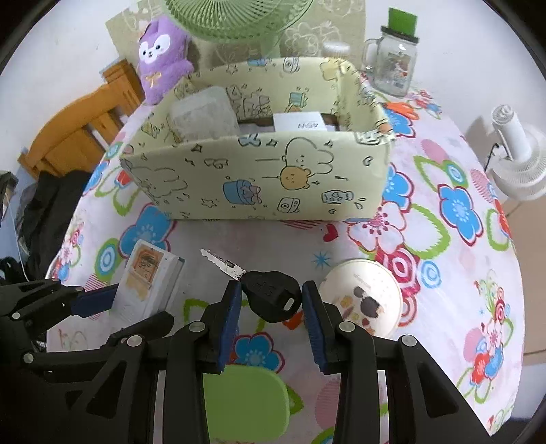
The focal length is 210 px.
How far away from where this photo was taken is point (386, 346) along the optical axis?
2.63 inches

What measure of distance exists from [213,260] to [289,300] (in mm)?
56

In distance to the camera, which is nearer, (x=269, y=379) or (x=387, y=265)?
(x=269, y=379)

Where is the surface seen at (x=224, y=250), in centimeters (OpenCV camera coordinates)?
(-4.3, 1.5, 18.9)

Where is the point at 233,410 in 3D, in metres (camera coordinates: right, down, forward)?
(-0.029, 0.138, 0.120)

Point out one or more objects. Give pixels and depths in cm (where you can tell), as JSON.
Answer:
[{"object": "purple plush", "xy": [162, 55]}, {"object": "pale yellow cartoon storage box", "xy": [259, 178], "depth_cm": 13.4}, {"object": "clear plastic box", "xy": [202, 115]}, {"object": "black-headed key", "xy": [271, 295], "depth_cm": 11.8}, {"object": "round white lid", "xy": [363, 295], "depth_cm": 14.9}]

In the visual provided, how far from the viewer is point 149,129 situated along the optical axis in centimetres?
14.7

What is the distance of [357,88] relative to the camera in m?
0.142

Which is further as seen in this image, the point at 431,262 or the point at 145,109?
the point at 145,109

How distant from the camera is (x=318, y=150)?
10.8 centimetres

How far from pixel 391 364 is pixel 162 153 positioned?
0.545 ft

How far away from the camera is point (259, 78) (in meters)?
0.189

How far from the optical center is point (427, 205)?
18.4 centimetres

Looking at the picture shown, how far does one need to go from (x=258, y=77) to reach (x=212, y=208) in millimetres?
159

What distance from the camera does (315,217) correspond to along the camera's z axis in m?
0.177

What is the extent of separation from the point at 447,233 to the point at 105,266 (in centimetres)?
39.5

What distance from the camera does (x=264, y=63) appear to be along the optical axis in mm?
174

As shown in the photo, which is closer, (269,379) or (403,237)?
(269,379)
